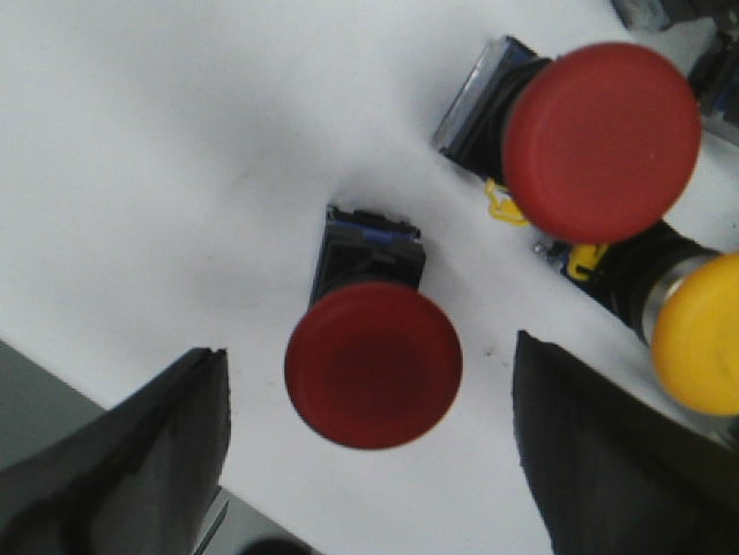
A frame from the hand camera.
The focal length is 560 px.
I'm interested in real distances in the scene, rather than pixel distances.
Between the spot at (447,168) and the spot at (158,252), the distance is ten centimetres.
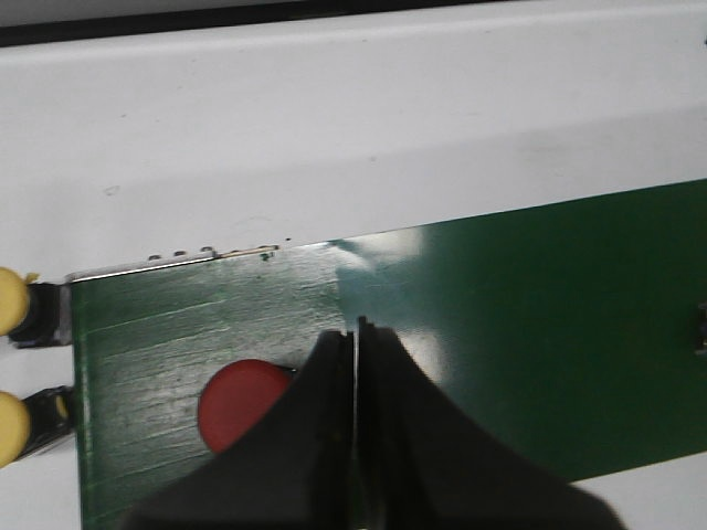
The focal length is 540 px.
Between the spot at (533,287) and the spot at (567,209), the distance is five centimetres.
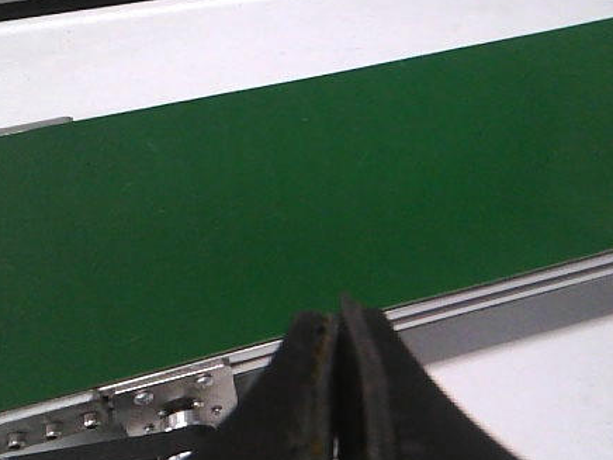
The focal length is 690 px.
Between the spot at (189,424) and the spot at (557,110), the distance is twenty-four centimetres.
